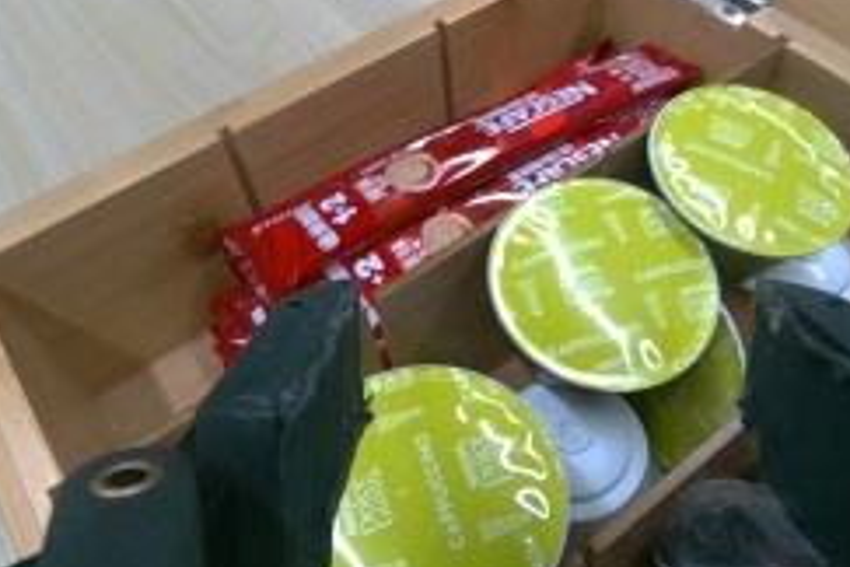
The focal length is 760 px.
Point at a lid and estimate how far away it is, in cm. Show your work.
Position in the image: (599, 264)
Endpoints: (519, 204), (685, 370)
Apparent span = √((685 − 519)² + (370 − 204)²) = 235 px
Physical span ≈ 5.3 cm
Depth = focal length × physical span / apparent span = 760 × 5.3 / 235 = 17.1 cm
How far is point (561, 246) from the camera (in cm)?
17.3
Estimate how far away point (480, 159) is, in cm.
21.2
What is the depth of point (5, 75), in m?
0.337
